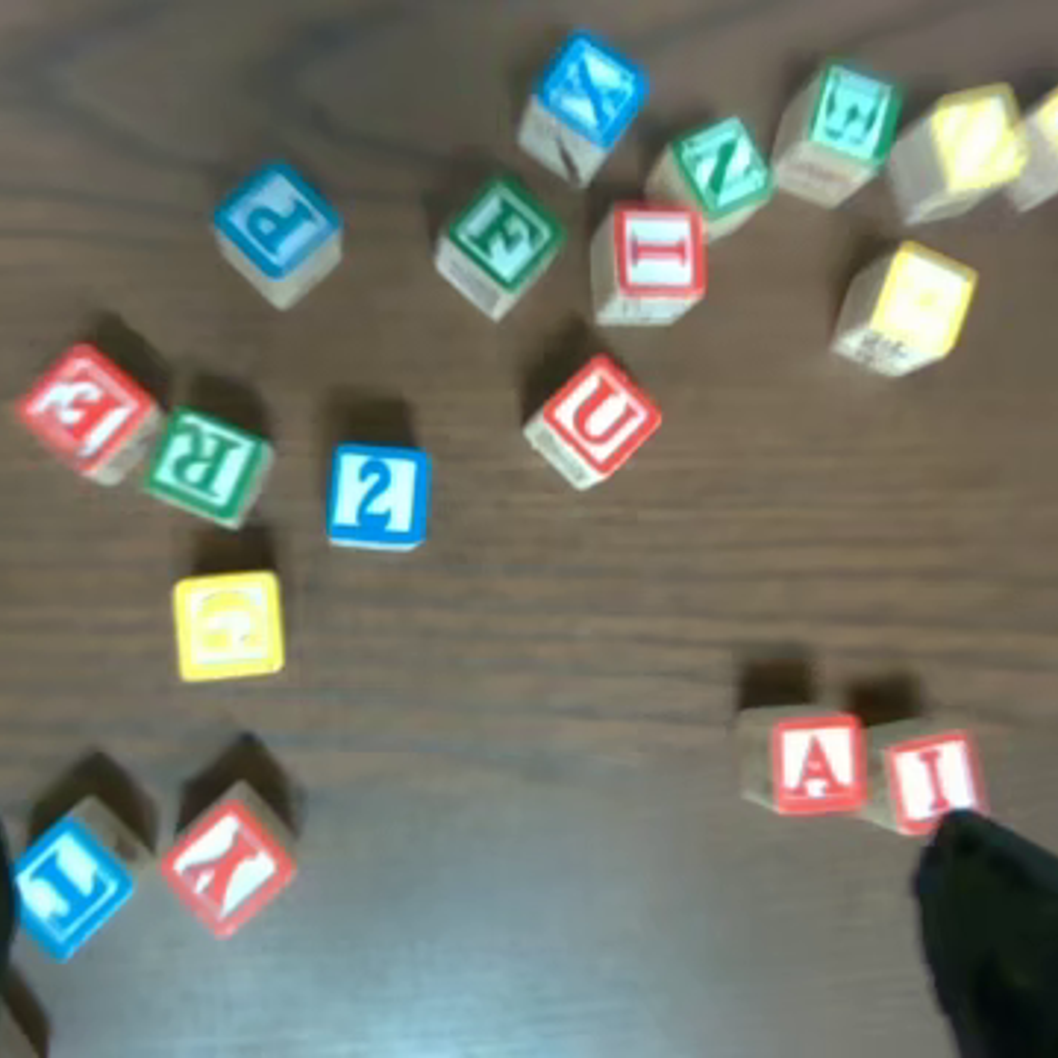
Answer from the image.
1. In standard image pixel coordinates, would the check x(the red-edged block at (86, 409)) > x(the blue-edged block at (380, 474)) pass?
no
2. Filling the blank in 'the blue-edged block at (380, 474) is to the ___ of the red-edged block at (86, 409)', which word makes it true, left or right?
right
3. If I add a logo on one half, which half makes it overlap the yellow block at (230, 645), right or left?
left
